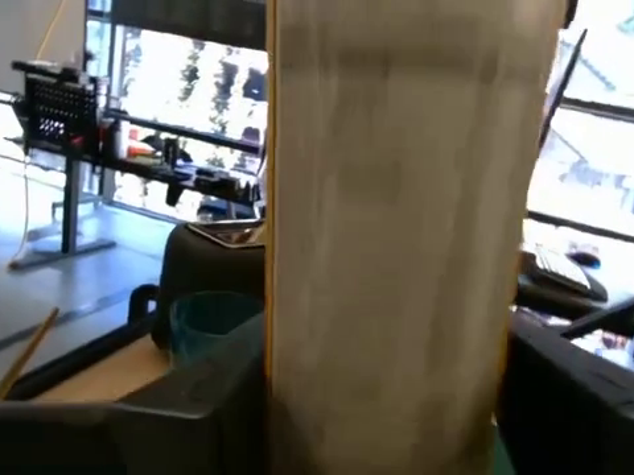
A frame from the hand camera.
### Tell me how far it is between the surface at column 177, row 103 and the surface at column 322, row 391.
a) 2.18 metres
b) 4.00 metres
c) 7.34 metres
b) 4.00 metres

### At what distance from the camera does the surface at column 81, row 91 appear?
a) 1.31 metres
b) 2.19 metres
b) 2.19 metres

### How far are the surface at column 81, row 91 and the surface at column 230, row 283 from each other?
a) 2.15 metres
b) 1.46 metres
a) 2.15 metres

### What depth would a depth sensor at the camera report for the surface at column 209, row 132?
a) 3.70 metres
b) 6.92 metres
a) 3.70 metres

